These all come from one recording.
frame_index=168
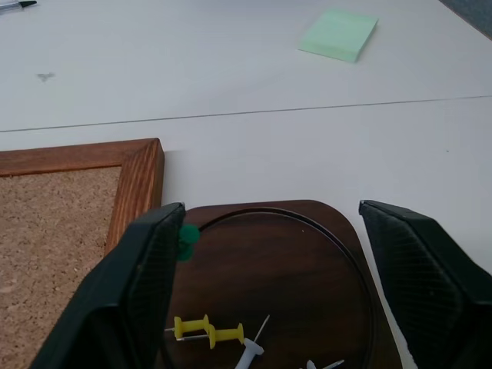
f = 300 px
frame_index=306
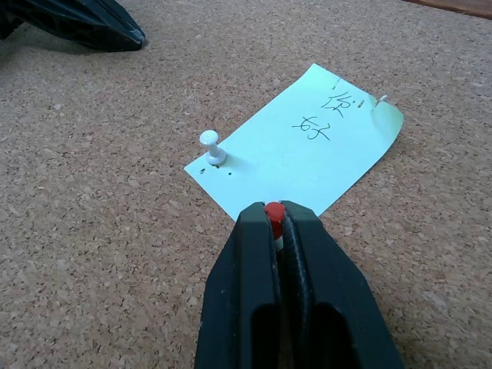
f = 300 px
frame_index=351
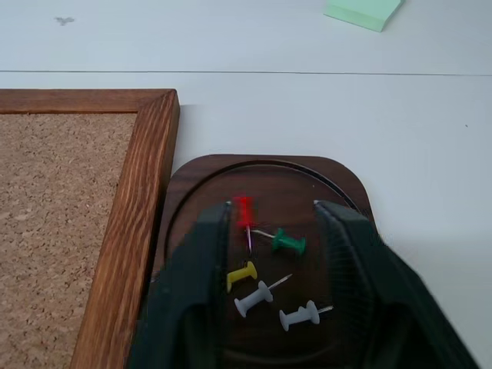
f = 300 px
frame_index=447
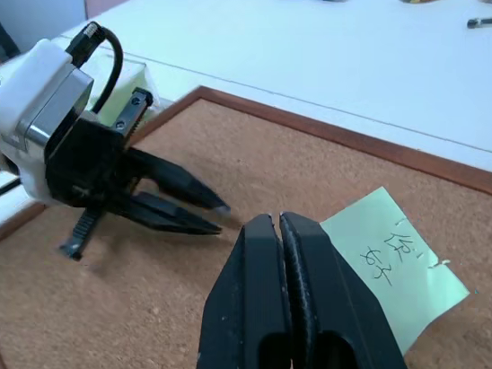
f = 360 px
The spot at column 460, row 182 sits 23 cm from the camera.
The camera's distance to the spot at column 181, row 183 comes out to 22 cm.
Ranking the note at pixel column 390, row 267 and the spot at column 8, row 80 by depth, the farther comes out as the note at pixel column 390, row 267.
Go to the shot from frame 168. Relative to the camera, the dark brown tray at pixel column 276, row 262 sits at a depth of 14 cm.
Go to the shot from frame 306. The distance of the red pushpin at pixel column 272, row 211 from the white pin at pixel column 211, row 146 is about 3 cm.
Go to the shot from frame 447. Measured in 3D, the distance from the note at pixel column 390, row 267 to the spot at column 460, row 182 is 8 cm.
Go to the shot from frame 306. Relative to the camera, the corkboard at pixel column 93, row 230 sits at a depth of 11 cm.
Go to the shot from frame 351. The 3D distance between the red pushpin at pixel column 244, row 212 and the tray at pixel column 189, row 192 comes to 3 cm.
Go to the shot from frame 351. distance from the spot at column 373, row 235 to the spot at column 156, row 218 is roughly 9 cm
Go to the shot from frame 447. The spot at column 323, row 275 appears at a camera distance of 7 cm.
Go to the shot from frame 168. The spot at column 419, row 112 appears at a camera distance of 22 cm.
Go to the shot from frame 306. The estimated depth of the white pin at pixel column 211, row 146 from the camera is 11 cm.
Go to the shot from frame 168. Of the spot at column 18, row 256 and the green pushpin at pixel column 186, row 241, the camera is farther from the spot at column 18, row 256.
